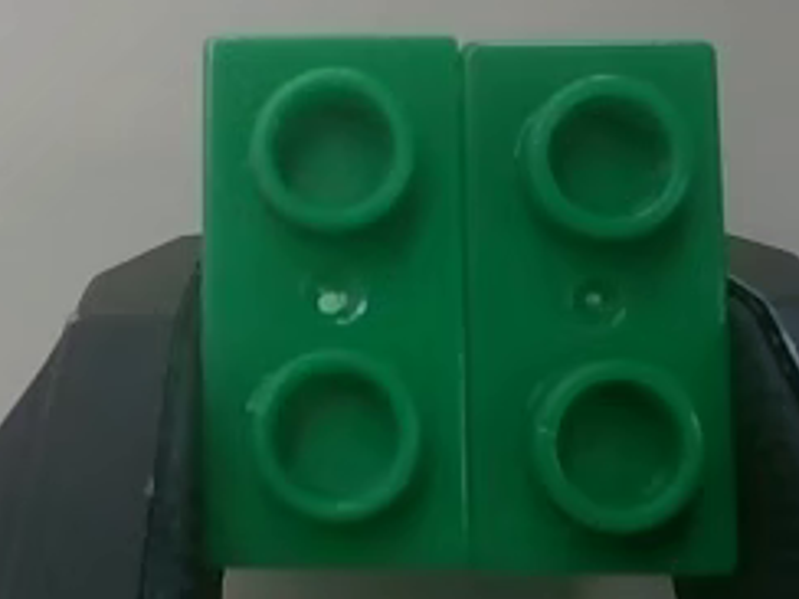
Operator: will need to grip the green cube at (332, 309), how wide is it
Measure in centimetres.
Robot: 1.6 centimetres.
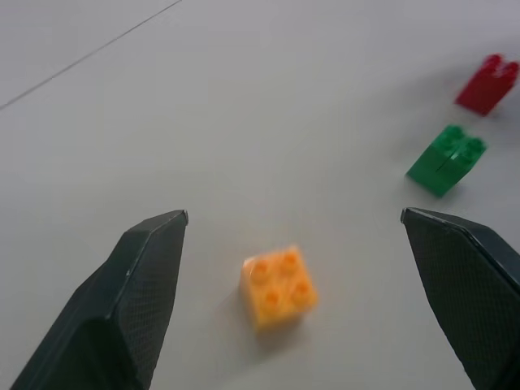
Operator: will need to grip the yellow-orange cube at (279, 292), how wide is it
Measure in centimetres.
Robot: 3.5 centimetres.
